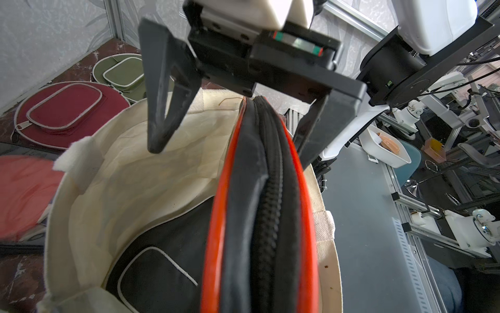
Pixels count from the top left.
<question>Work out how the tool tip must move in its own frame to touch the black paddle cover located at (156, 271). Reply in plain English.</question>
<answer>To get to the black paddle cover located at (156, 271): 0.166 m to the left, 0.227 m down and 0.131 m forward.</answer>
